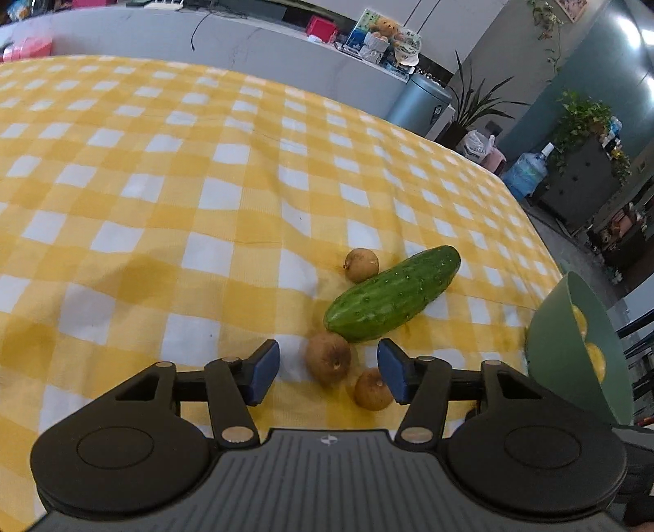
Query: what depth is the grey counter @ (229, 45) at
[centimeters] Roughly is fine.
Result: 112 cm
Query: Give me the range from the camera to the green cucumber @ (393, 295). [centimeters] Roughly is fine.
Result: 19 cm
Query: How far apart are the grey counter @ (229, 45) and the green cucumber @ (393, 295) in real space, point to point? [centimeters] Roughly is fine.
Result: 154 cm
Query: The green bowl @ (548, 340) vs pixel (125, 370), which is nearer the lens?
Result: pixel (125, 370)
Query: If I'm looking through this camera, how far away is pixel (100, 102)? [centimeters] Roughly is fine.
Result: 22 cm
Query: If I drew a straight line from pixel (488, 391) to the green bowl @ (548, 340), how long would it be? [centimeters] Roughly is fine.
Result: 23 cm
